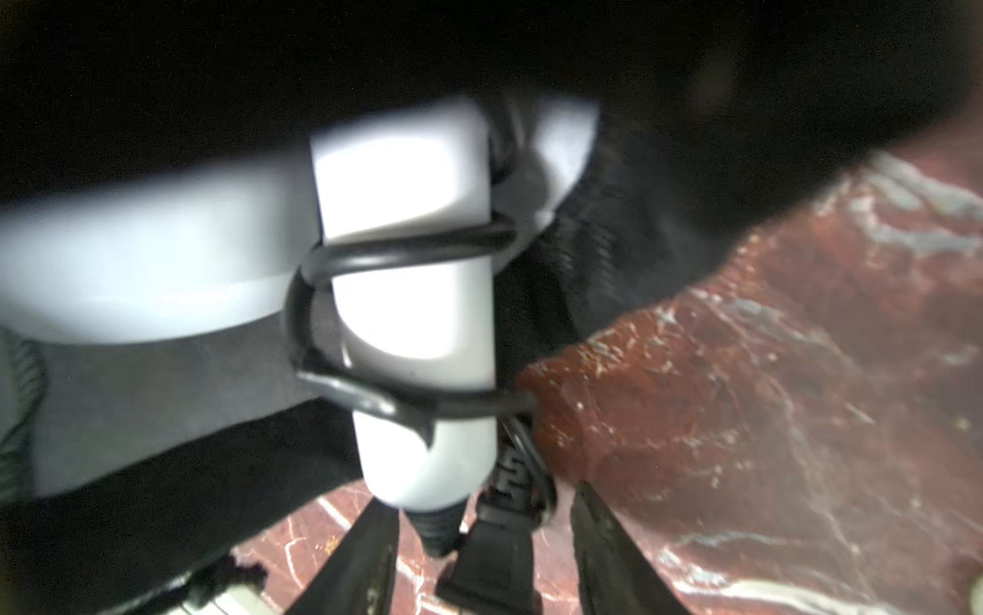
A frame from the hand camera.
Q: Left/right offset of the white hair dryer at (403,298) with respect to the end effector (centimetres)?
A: That's 1.4 centimetres left.
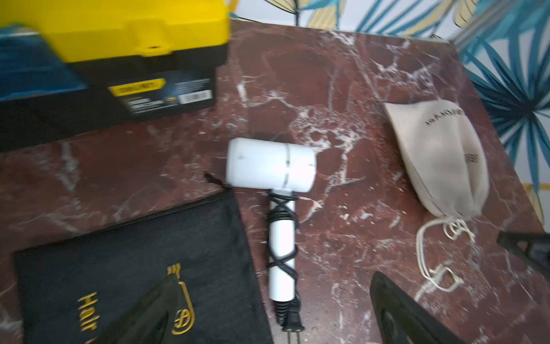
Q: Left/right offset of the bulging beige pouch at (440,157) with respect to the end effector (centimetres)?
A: That's 28.6 centimetres right.
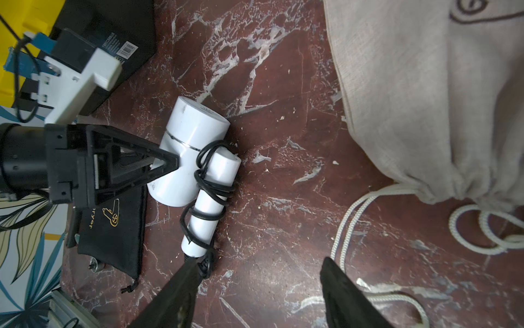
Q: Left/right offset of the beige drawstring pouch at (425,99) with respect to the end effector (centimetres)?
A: That's 8.2 centimetres right.
